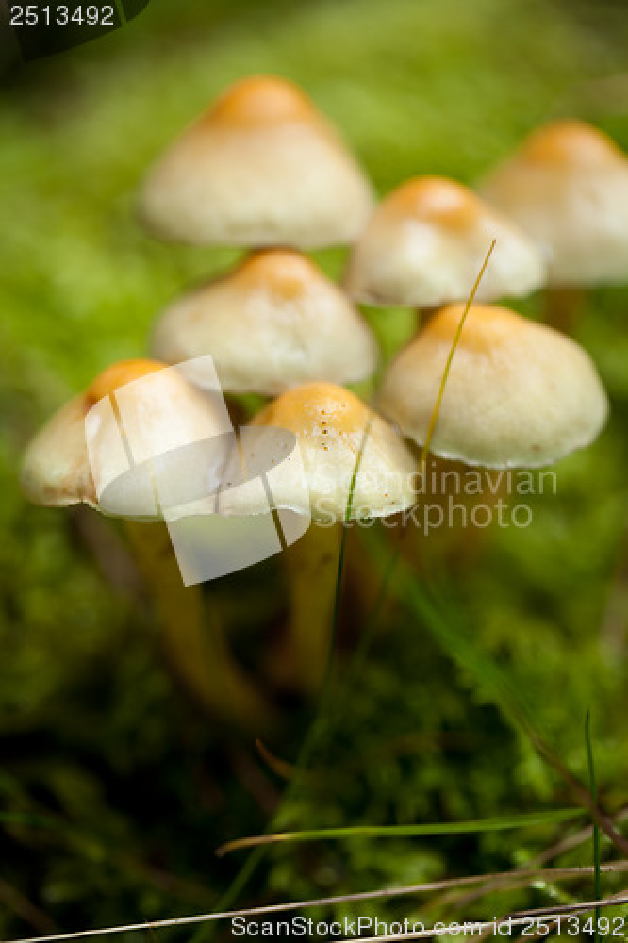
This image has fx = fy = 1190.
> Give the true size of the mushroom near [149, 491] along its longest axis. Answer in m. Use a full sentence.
The object referred to as the mushroom near [149, 491] is roughly 0.054 meters long.
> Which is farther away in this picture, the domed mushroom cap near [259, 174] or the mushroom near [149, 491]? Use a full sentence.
In this photo, of the domed mushroom cap near [259, 174] and the mushroom near [149, 491], the more distant one is the domed mushroom cap.
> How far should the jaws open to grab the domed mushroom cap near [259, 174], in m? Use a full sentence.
The estimated width of the domed mushroom cap near [259, 174] is 0.035 meters.
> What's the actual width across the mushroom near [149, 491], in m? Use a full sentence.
Side to side, the width of the mushroom near [149, 491] is about 0.028 meters.
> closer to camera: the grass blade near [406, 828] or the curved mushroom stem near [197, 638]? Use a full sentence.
Of the grass blade near [406, 828] and the curved mushroom stem near [197, 638], the lower depth value goes to the grass blade.
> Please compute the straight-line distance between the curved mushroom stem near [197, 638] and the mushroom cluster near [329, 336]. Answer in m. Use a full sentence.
The distance from the curved mushroom stem near [197, 638] to the mushroom cluster near [329, 336] is 0.057 meters.
